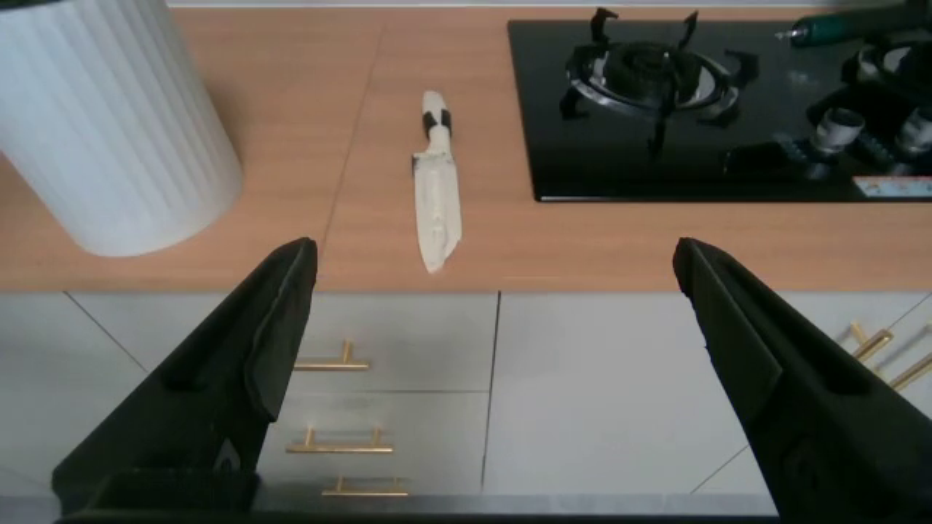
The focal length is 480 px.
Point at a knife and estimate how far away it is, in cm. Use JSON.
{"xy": [434, 168], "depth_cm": 48.0}
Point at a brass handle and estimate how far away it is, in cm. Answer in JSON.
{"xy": [344, 364], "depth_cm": 50.5}
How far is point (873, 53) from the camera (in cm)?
64.3
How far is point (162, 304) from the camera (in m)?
0.437
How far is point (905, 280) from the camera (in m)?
0.425
